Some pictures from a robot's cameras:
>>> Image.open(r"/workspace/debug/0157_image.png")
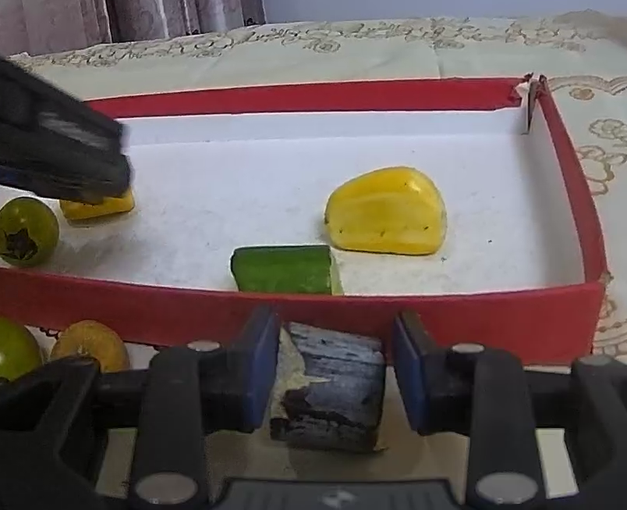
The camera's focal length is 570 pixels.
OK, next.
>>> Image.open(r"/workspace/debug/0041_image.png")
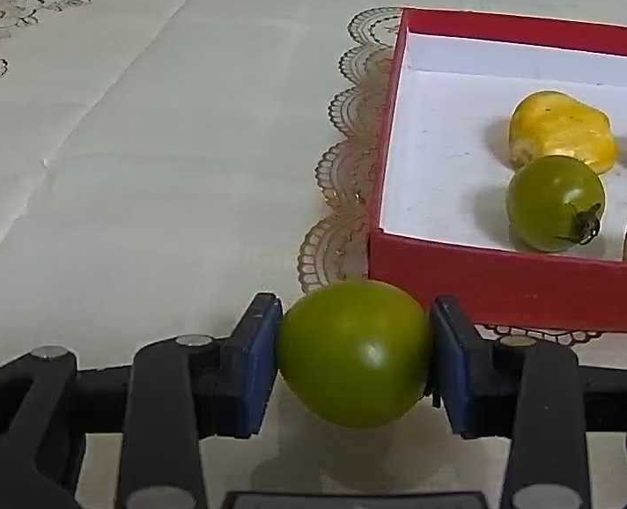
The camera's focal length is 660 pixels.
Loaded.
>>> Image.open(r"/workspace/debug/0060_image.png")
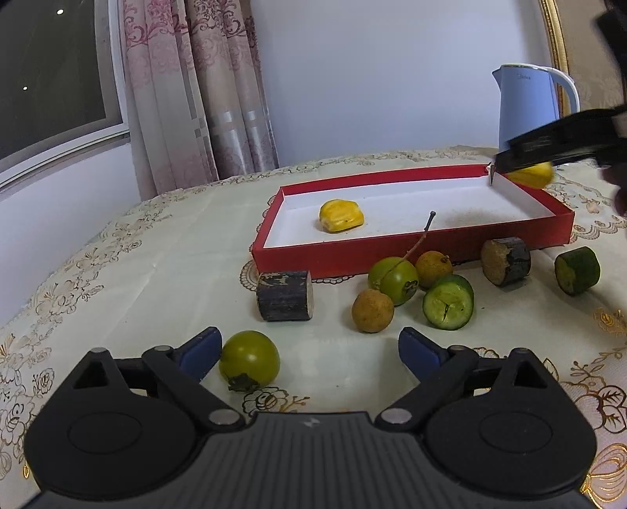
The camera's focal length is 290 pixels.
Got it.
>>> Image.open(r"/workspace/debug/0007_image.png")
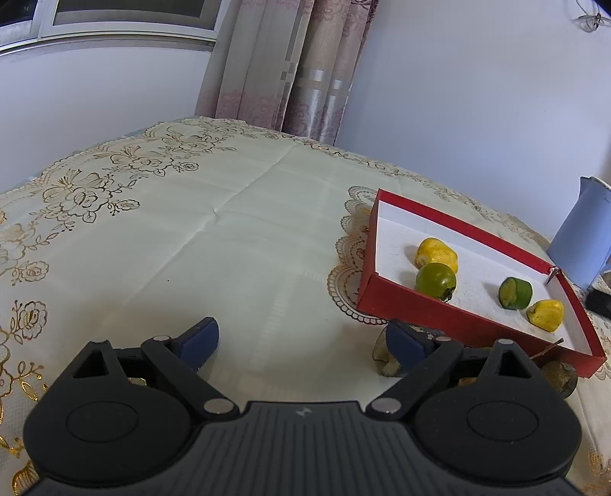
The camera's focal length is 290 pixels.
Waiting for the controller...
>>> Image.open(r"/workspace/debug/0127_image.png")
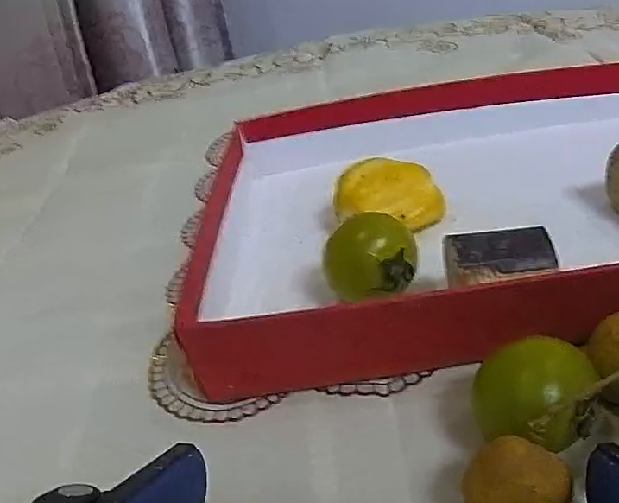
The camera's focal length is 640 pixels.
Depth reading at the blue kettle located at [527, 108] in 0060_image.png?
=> Depth: 414 mm.
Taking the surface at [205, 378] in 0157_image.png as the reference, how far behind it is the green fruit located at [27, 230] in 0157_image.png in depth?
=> 152 mm.
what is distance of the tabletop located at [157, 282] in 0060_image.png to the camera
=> 282 mm or so.
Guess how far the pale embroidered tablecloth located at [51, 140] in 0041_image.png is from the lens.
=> Roughly 288 mm from the viewpoint.
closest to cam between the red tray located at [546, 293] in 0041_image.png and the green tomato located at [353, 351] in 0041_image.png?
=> The green tomato, it seems.
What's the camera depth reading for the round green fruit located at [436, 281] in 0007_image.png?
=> Around 210 mm.
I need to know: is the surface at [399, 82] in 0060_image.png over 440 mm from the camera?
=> yes
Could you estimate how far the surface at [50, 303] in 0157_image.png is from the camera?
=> Around 210 mm.
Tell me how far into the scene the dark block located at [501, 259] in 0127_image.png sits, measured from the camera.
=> The dark block located at [501, 259] in 0127_image.png sits about 195 mm away.
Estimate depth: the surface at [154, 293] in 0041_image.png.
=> It's roughly 218 mm from the lens.
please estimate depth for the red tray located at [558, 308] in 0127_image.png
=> That's 187 mm.
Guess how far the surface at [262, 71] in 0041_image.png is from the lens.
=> Depth: 341 mm.
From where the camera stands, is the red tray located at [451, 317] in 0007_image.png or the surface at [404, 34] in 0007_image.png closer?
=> The red tray located at [451, 317] in 0007_image.png sits closer.
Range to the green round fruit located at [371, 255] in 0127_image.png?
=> It's 222 mm away.
